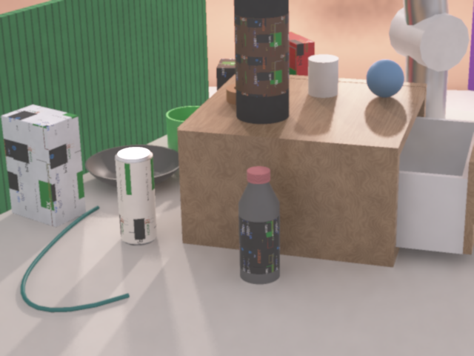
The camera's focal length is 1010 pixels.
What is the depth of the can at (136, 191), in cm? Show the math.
Real size ~ 14.1 cm
Edge pixels: (133, 147), (140, 245)
Size in the image = sqrt((140 - 133)**2 + (245 - 147)**2) = 98 px
Distance from the camera = focal length * real size / size in the image = 1010 * 14.1 / 98 = 145.3 cm
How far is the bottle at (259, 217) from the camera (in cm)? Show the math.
Real size ~ 15.7 cm
Edge pixels: (259, 166), (259, 283)
Size in the image = 283 - 166 = 117 px
Distance from the camera = focal length * real size / size in the image = 1010 * 15.7 / 117 = 135.5 cm
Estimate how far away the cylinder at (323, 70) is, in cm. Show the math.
Real size ~ 6.6 cm
Edge pixels: (323, 54), (323, 97)
Size in the image = 97 - 54 = 43 px
Distance from the camera = focal length * real size / size in the image = 1010 * 6.6 / 43 = 155.0 cm
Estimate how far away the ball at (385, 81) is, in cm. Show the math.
Real size ~ 5.6 cm
Edge pixels: (385, 59), (385, 97)
Size in the image = 97 - 59 = 38 px
Distance from the camera = focal length * real size / size in the image = 1010 * 5.6 / 38 = 148.8 cm
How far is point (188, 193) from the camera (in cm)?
143.5
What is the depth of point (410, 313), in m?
1.27
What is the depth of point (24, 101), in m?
1.86
